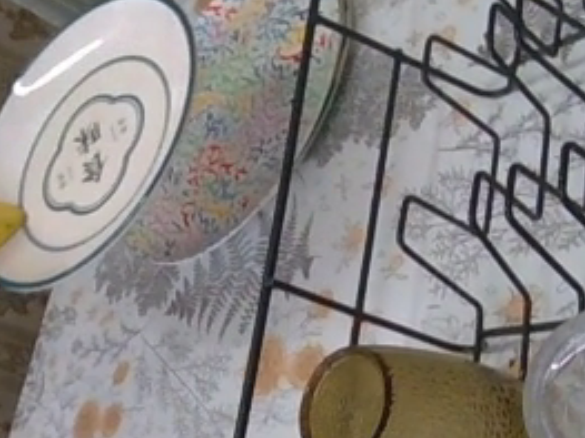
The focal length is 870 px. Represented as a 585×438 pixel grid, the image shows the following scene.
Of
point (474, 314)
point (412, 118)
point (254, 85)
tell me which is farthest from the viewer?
point (254, 85)

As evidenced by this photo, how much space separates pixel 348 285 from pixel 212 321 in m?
0.129

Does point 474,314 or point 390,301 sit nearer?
point 474,314

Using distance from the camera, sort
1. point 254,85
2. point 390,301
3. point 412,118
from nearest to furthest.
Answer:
point 390,301 → point 412,118 → point 254,85

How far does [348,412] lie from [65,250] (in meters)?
0.235

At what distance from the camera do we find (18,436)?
2.535ft

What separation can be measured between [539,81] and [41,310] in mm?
611

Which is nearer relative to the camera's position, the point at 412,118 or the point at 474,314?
the point at 474,314

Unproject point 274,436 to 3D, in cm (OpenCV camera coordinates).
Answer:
(-1.1, 13.1, 51.6)

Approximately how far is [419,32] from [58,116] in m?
0.237

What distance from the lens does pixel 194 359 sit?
610 mm

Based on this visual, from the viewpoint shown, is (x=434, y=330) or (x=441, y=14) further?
(x=441, y=14)

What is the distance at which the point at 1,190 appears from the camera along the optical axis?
56.8 centimetres

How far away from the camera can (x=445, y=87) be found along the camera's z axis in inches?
20.90

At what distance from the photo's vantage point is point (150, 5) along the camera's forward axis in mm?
527

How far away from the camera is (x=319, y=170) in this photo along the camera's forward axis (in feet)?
1.930

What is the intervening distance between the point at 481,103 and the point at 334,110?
0.126 metres

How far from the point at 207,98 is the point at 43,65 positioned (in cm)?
15.7

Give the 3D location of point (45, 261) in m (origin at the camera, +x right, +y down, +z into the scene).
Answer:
(-0.147, 0.025, 0.505)

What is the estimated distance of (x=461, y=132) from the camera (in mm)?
505

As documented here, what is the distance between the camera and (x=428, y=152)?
0.518 metres

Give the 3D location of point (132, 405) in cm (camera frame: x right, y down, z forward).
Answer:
(-12.2, 14.3, 64.7)

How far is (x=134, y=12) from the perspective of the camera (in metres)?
0.540
